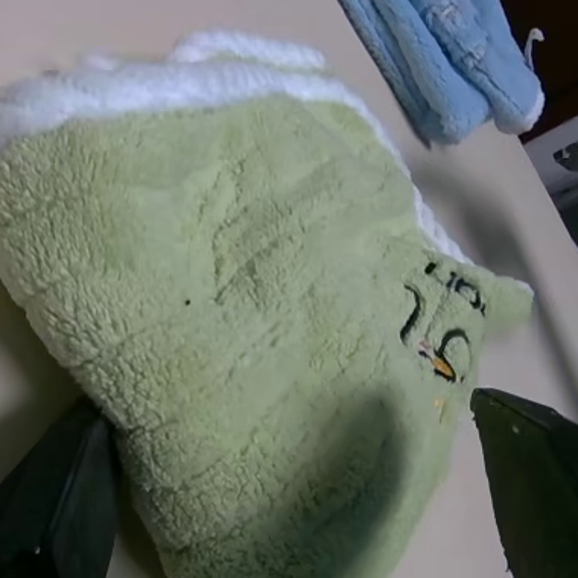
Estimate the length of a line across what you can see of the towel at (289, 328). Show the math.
Actual size ~ 12.5 cm
Opposite edges: (141, 61), (407, 539)
Size in the image = sqrt((407 - 141)**2 + (539 - 61)**2) = 547 px
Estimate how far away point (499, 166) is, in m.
0.502
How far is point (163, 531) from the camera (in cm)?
11.7
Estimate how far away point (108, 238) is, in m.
0.112
